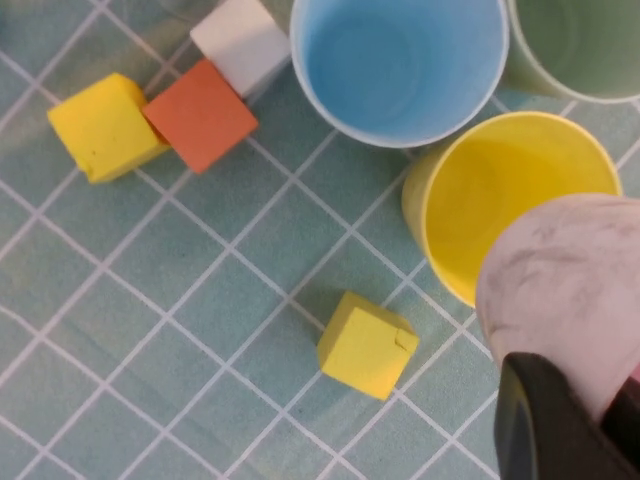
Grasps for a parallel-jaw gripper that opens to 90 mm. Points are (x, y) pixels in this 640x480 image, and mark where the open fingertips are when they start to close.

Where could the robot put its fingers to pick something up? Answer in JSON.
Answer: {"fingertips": [[312, 312], [411, 363]]}

